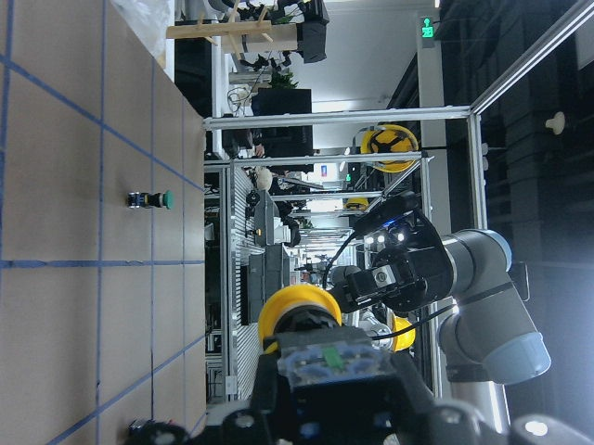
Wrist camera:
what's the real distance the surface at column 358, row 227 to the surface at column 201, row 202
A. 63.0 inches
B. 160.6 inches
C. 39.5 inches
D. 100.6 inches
C

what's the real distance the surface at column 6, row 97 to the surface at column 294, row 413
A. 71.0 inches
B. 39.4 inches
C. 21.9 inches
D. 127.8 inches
C

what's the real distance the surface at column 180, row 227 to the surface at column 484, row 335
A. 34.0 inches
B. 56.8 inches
A

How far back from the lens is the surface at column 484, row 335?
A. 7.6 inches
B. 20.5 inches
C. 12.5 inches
B

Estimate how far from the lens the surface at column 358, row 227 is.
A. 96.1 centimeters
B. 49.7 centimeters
B

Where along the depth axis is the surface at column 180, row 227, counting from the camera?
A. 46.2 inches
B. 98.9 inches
A

